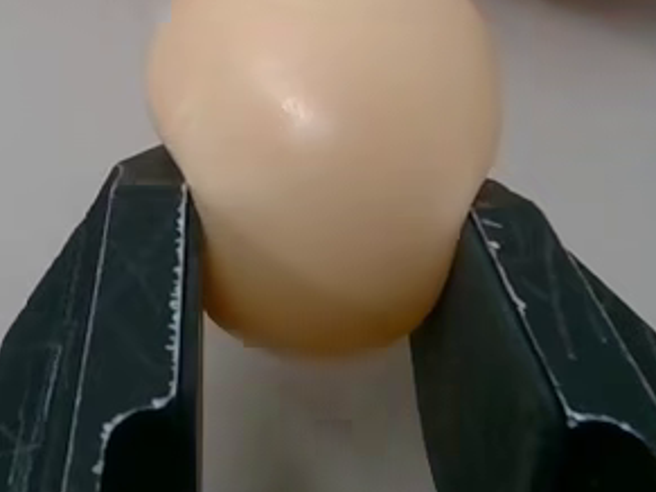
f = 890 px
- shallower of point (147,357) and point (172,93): point (147,357)
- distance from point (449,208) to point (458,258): 0.5 centimeters
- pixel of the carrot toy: not in frame
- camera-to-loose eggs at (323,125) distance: 7.9 centimeters
